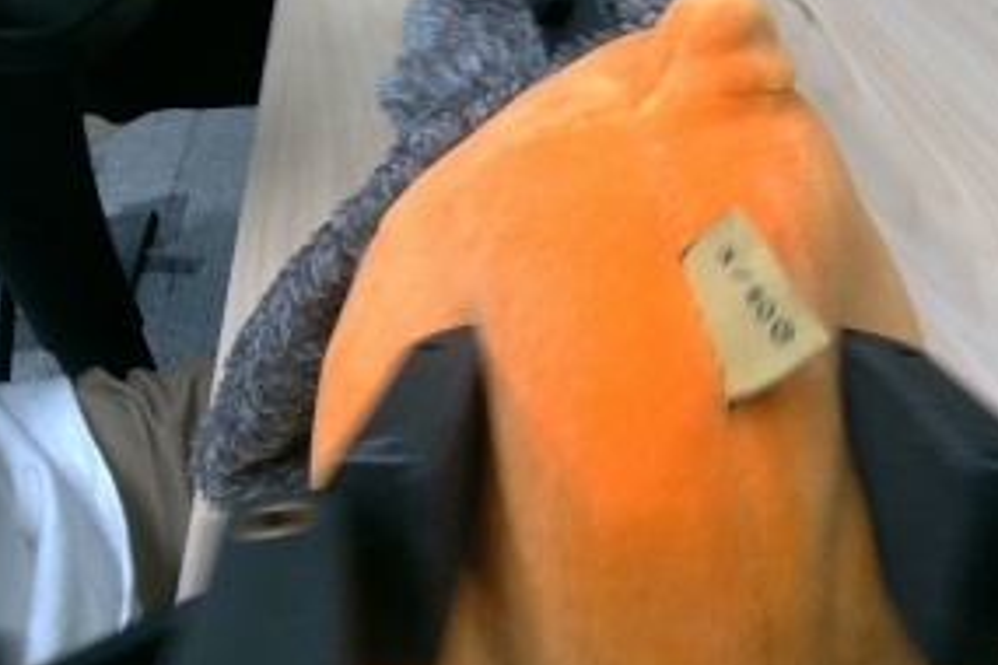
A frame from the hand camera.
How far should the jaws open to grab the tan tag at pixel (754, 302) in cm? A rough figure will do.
1
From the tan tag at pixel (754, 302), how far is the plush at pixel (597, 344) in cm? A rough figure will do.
2
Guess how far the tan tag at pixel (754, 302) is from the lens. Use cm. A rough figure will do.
9
